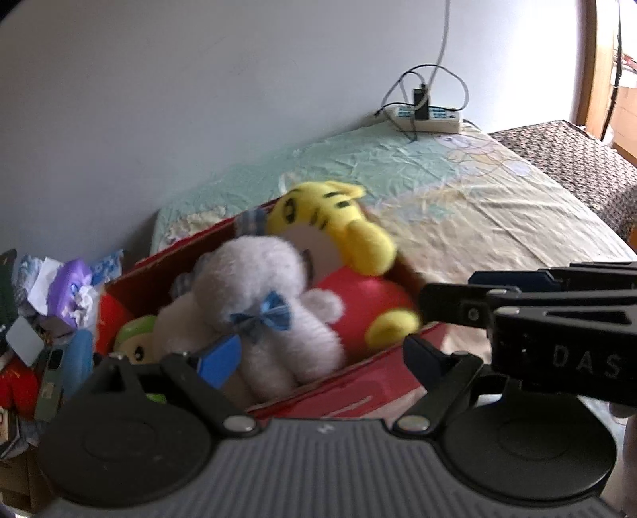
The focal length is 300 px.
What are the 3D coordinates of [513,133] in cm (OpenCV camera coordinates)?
(63.4, -45.0, 79.6)

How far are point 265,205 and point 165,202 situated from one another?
44.9 cm

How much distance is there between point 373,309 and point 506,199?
362mm

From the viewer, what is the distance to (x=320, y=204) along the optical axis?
21.8cm

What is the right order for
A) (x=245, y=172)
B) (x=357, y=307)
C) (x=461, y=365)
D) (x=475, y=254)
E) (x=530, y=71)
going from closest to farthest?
(x=461, y=365) < (x=357, y=307) < (x=475, y=254) < (x=245, y=172) < (x=530, y=71)

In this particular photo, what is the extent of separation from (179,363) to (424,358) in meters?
0.093

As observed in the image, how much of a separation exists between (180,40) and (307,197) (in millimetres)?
482

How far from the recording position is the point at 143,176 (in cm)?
53.9

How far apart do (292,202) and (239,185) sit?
1.306 feet

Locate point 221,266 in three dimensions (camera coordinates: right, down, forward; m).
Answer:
(-0.068, 0.001, 0.180)

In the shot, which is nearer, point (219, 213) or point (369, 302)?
point (369, 302)

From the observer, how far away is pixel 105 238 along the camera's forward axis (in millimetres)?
583

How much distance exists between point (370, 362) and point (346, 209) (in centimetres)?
11.2

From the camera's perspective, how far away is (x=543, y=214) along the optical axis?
0.380 metres

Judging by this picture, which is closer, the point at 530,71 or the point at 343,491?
the point at 343,491

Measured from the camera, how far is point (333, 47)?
1.662 feet

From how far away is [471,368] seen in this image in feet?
0.275

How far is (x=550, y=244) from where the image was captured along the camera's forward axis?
0.342m

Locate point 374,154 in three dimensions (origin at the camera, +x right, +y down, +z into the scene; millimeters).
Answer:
(94, -223, 565)

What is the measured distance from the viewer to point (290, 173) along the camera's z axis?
1.879 ft

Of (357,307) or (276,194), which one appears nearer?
(357,307)

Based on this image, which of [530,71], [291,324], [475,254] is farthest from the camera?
[530,71]

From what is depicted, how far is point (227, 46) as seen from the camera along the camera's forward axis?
0.433m
